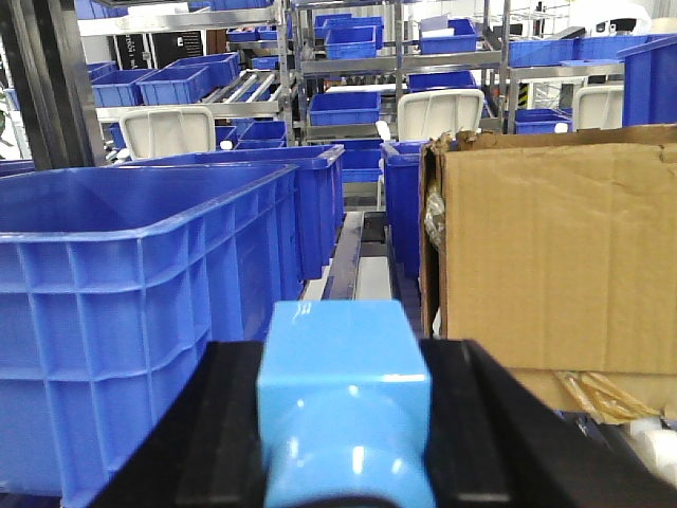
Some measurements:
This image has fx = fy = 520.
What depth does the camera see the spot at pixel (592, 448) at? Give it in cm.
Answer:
7.4 centimeters
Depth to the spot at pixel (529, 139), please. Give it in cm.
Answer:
58.1 centimeters
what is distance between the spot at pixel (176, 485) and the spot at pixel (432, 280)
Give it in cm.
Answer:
34.1 centimeters
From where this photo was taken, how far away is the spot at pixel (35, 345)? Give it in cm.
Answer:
27.7 centimeters
